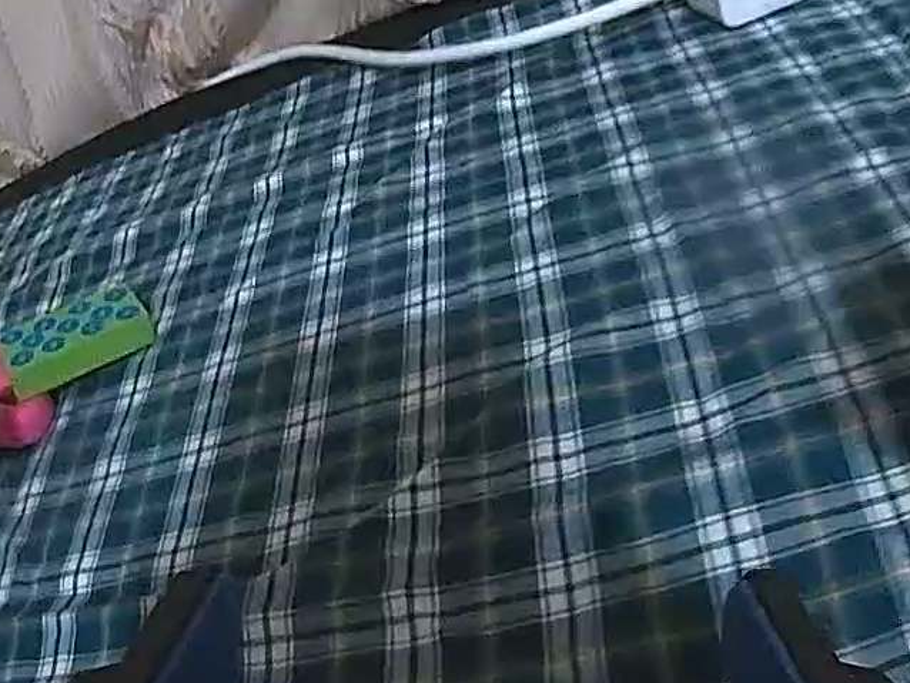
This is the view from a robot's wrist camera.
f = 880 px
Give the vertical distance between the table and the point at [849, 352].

0.0 centimetres

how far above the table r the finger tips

6.0 centimetres

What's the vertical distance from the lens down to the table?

17.1 centimetres

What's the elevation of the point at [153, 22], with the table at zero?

5.9 centimetres

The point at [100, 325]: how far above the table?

1.8 centimetres

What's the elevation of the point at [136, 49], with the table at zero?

4.9 centimetres

